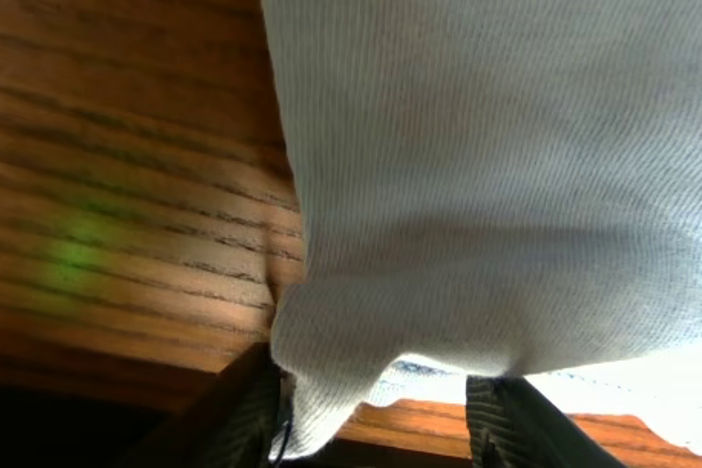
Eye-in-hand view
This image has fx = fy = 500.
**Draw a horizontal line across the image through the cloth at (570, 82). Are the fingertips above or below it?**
below

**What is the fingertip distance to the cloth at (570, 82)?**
~0.063 m

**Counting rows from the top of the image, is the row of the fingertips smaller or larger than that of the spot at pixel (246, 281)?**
larger

